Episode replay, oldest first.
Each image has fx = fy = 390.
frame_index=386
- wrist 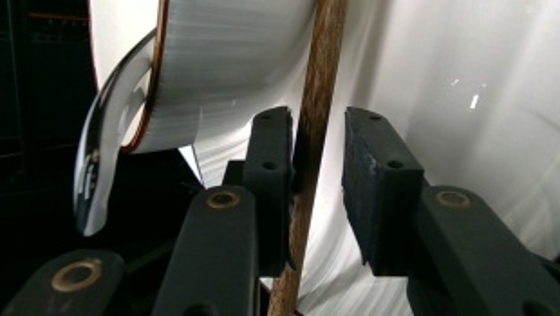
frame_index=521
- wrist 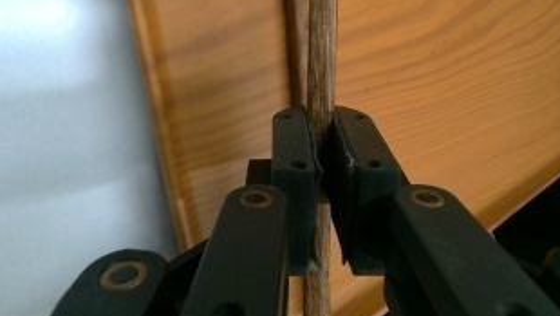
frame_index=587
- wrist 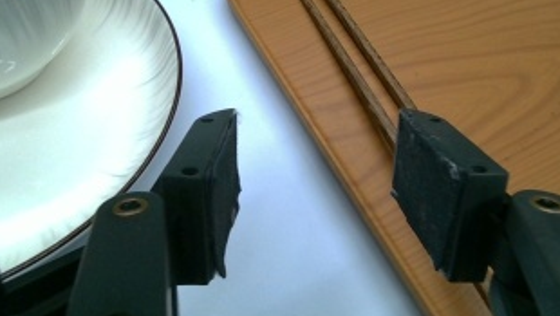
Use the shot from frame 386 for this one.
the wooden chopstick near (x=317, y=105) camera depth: 4 inches.
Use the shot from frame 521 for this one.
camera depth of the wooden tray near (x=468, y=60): 8 inches.
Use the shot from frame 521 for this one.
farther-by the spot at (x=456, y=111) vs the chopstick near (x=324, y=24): 4 inches.
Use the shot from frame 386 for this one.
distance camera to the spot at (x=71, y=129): 46 inches.
